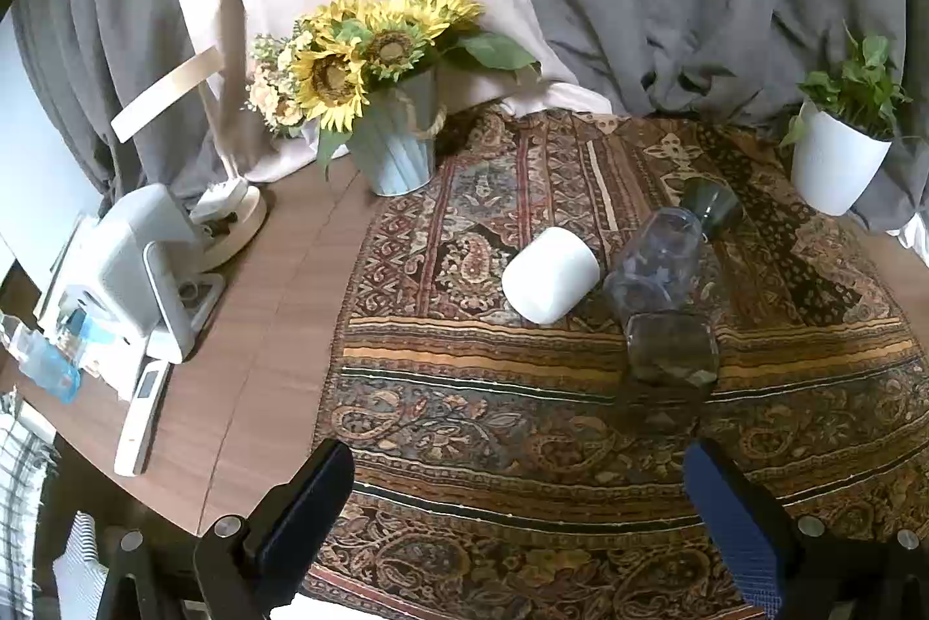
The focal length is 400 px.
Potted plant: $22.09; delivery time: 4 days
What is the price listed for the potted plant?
The potted plant is listed at $22.09.
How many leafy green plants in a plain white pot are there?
Just one
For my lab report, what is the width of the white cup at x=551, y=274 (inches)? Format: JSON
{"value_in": 3.2}
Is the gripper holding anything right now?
No, its two fingers are open with nothing between them.
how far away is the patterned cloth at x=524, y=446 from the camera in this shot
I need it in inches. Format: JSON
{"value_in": 11.6}
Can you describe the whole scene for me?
A patterned cloth with paisley and striped designs is spread over a brown wooden surface, with a white cylindrical object and some see-through and dark containers on it. Flowers in a metal bucket and a leafy plant stand at the back in front of grey and pale curtains. On the left are a pale lamp-like object, a light grey boxy device and a white remote-like item.
